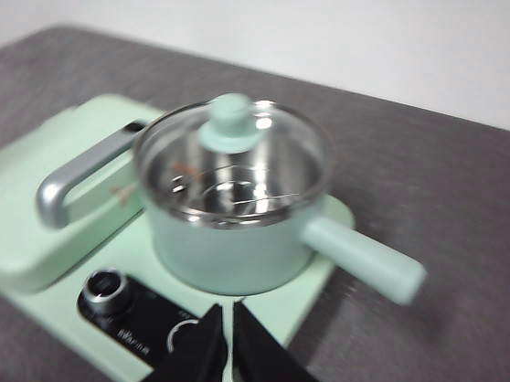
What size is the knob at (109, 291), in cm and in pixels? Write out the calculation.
Actual size: about 3.4 cm
Edge pixels: (82, 296), (128, 288)
Size in pixels = sqrt((128 - 82)^2 + (296 - 288)^2) = 47 px
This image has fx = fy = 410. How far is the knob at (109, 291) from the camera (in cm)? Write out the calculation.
Depth = focal length * actual size / size in pixels = 410 * 3.4 / 47 = 29.7 cm
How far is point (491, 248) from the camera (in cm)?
43.0
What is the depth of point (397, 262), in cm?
27.1
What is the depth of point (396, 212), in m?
0.471
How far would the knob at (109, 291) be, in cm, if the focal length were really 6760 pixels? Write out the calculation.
Depth = focal length * actual size / size in pixels = 6760 * 3.4 / 47 = 489.0 cm
